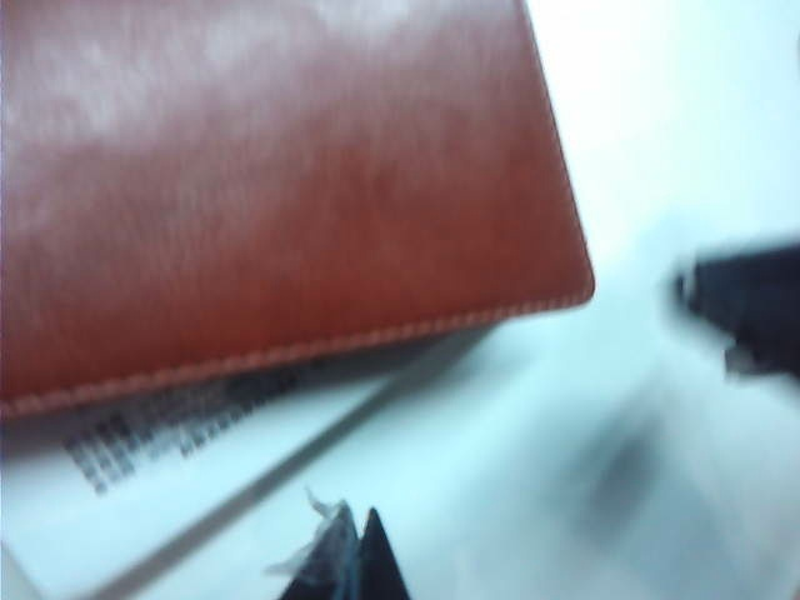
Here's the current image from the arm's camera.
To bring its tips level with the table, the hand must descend 6.2 centimetres.
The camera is 15.4 centimetres above the table.
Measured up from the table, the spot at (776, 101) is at 0.0 centimetres.
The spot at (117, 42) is 4.5 centimetres above the table.
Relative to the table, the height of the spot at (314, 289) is 4.6 centimetres.
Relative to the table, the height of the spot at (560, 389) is 0.0 centimetres.
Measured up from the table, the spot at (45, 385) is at 4.6 centimetres.
